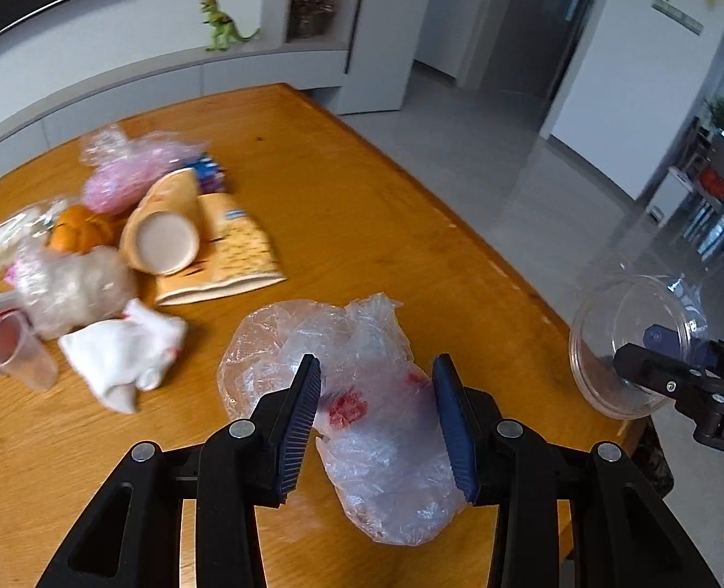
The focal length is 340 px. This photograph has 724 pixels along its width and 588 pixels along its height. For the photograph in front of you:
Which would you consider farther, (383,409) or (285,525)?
(285,525)

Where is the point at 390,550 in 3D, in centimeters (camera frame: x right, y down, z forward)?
(1.5, 15.1, 15.7)

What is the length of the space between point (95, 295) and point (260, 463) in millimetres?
211

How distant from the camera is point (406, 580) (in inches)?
5.70

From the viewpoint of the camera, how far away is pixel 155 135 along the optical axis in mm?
257

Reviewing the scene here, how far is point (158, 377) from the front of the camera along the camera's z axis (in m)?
0.180

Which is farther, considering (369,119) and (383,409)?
(369,119)

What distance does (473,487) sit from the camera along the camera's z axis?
0.065 meters

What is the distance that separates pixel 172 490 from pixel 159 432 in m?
0.148

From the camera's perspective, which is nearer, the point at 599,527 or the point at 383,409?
the point at 599,527

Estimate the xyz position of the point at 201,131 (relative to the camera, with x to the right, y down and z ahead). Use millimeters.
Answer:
(-233, -231, 407)

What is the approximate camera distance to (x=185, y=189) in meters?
0.228

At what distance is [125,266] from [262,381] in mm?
169

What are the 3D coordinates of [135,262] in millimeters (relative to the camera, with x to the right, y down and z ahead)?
(-167, -23, 208)

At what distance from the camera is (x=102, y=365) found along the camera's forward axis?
165mm

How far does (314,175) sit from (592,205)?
5.507 ft

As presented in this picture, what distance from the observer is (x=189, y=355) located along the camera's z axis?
8.42 inches

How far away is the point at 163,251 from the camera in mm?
215

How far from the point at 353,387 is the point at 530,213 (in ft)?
4.405

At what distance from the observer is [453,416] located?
8.7 cm

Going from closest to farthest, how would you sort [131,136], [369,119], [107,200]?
[107,200] < [131,136] < [369,119]

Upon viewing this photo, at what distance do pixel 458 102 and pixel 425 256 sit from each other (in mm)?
2168

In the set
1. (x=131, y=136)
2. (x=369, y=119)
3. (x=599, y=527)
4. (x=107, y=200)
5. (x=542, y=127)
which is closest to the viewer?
(x=599, y=527)
